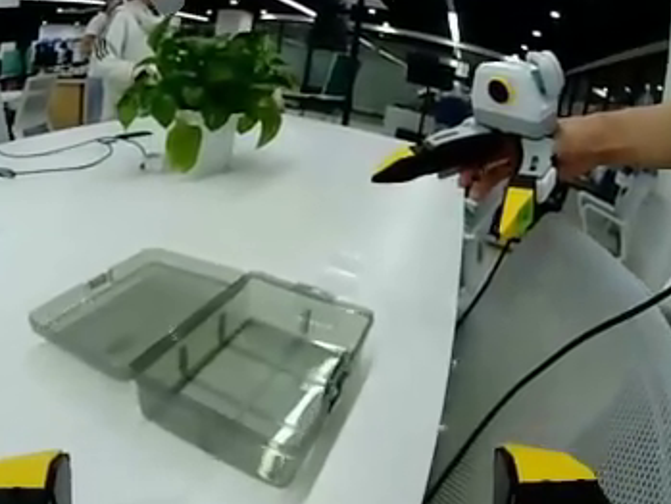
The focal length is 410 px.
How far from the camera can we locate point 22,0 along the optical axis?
337.4 centimetres

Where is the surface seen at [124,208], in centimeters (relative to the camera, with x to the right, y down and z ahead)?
(-31.0, -6.8, 53.9)

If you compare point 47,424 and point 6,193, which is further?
point 6,193

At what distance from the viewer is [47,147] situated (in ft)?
2.70

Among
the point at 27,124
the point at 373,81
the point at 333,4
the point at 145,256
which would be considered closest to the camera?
the point at 145,256

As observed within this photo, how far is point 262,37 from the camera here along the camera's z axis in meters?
0.70

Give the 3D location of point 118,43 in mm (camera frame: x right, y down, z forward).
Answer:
(-806, -834, 1258)

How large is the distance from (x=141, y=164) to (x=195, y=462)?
0.68 meters

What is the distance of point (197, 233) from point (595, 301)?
457 millimetres

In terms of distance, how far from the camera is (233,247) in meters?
0.49

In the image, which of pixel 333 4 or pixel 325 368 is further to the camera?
pixel 333 4

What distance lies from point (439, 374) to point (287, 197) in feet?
1.51

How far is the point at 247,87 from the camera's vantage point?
0.68 m

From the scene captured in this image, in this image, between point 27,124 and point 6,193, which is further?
point 27,124

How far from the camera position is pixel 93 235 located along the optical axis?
1.461 feet

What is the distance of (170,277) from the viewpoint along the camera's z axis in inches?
13.99

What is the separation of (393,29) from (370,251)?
526.6cm

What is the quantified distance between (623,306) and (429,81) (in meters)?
4.72

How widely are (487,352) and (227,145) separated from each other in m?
0.64

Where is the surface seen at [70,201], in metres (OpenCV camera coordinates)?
(-0.409, -0.087, 0.531)

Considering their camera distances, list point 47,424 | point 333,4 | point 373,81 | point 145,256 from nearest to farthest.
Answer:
point 47,424 < point 145,256 < point 333,4 < point 373,81

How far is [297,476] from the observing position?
0.726 feet

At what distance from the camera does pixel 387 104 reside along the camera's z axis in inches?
202.35
